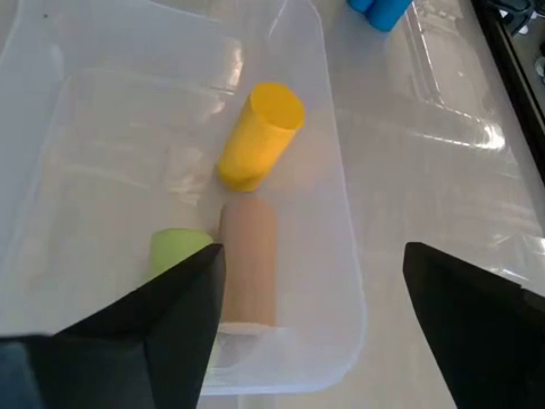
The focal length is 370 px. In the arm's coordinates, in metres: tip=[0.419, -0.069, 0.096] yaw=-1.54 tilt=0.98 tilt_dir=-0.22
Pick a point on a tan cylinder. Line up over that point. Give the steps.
Tan cylinder: at (248, 264)
Where the gripper would land: (250, 323)
Error right in the picture ≈ -0.002 m
Error up in the picture ≈ 0.027 m
Picture right, in the arm's axes = (cos(yaw), sin(yaw)) = (cos(-1.54), sin(-1.54)) = (0.031, -1.000)
Picture up, in the arm's axes = (-sin(yaw), cos(yaw)) = (1.000, 0.031)
Move = error right × picture right + error up × picture up = -0.002 × (0.031, -1.000) + 0.027 × (1.000, 0.031) = (0.027, 0.003) m
Target = tip + move = (0.419, -0.069) + (0.027, 0.003) = (0.446, -0.066) m
Distance to move = √(0.027² + 0.003²) = 0.027 m
Already lined up (within 0.02 m)? 0.027 ≥ 0.02, so no
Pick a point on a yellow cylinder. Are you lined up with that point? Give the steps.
Yellow cylinder: at (259, 135)
Where the gripper would land: (250, 323)
Error right in the picture ≈ -0.006 m, after correcting for the viewing angle (in raw pixels, the point is right of the landing spot)
Error up in the picture ≈ 0.083 m
Picture right, in the arm's axes = (cos(yaw), sin(yaw)) = (cos(-1.54), sin(-1.54)) = (0.031, -1.000)
Picture up, in the arm's axes = (-sin(yaw), cos(yaw)) = (1.000, 0.031)
Move = error right × picture right + error up × picture up = -0.006 × (0.031, -1.000) + 0.083 × (1.000, 0.031) = (0.083, 0.009) m
Target = tip + move = (0.419, -0.069) + (0.083, 0.009) = (0.502, -0.060) m
Distance to move = √(0.083² + 0.009²) = 0.083 m
Lined up (within 0.02 m)? 0.083 ≥ 0.02, so no
